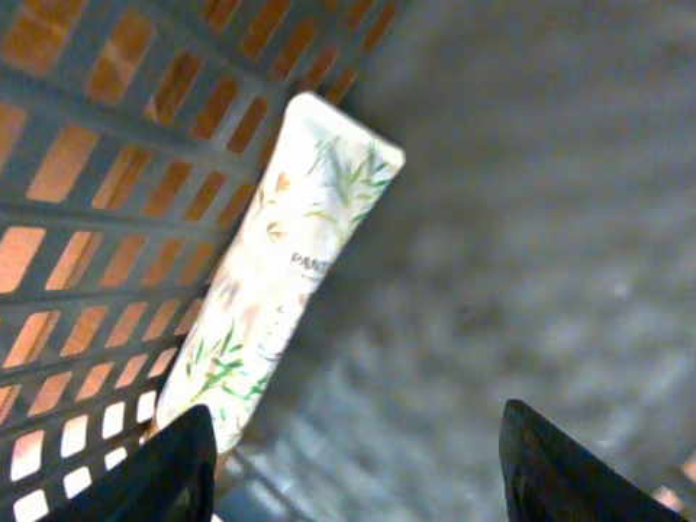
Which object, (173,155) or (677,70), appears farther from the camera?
(677,70)

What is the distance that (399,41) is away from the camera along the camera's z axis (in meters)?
0.25

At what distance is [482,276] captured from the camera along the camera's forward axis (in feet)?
0.80

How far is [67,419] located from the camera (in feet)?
0.72

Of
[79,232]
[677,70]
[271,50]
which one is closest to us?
[79,232]

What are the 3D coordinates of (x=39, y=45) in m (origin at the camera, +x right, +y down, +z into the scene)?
(-0.079, -0.055, 0.121)

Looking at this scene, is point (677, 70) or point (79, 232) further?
point (677, 70)

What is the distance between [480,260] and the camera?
0.24m

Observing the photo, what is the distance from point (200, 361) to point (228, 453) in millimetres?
72

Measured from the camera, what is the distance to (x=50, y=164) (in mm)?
141

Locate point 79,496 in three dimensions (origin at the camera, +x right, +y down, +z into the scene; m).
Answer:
(-0.037, 0.032, 0.064)

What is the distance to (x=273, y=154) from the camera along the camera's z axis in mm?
221

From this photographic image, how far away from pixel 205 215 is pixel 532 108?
168 mm

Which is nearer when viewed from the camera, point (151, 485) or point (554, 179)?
point (151, 485)

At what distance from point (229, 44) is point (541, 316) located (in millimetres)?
186

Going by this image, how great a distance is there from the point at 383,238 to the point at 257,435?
14.1 centimetres

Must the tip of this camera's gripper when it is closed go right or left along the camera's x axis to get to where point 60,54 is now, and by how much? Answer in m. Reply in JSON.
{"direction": "left", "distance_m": 0.078}

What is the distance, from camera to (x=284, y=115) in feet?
0.70

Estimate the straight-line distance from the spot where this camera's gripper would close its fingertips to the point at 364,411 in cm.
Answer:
17.8

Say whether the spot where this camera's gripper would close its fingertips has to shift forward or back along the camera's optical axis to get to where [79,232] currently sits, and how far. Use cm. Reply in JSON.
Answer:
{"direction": "forward", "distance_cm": 6.9}

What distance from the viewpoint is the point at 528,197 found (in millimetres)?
235

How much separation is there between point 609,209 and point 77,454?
285mm

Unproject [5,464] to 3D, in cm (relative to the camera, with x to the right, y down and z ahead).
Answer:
(-14.4, 8.6, 19.9)

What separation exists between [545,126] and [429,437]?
17.3 centimetres

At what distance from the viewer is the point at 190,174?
190mm

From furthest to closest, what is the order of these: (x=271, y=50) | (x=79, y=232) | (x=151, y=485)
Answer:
(x=271, y=50) > (x=79, y=232) > (x=151, y=485)

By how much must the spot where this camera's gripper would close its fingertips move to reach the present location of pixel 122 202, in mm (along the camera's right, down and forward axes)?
(-83, -55, 76)
